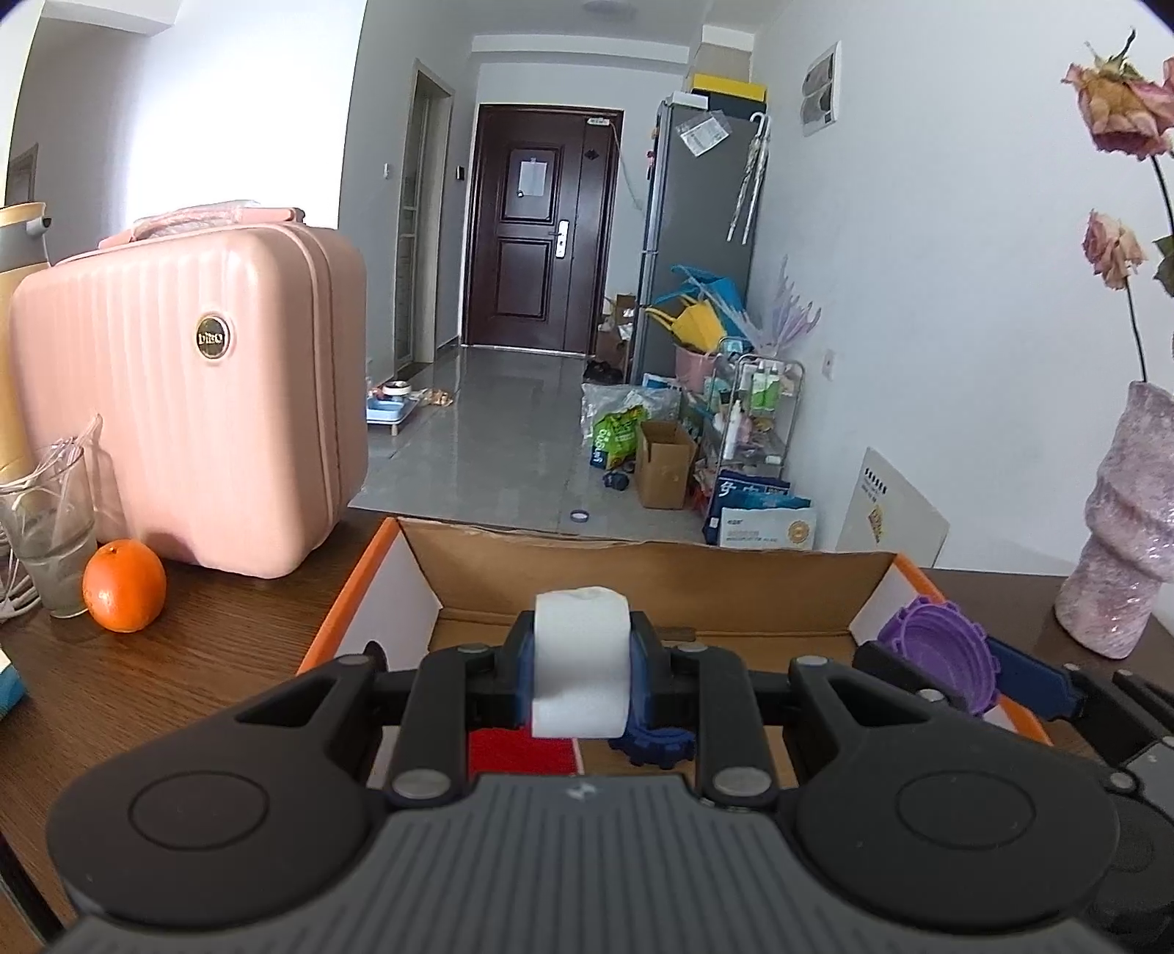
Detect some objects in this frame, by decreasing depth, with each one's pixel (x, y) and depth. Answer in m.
gray refrigerator: [693, 200], 2.463 m
yellow watering can: [698, 326], 2.359 m
open cardboard box: [665, 453], 2.097 m
open cardboard box: [420, 586], 0.312 m
pink suitcase: [222, 367], 0.258 m
blue plastic gear: [665, 748], 0.243 m

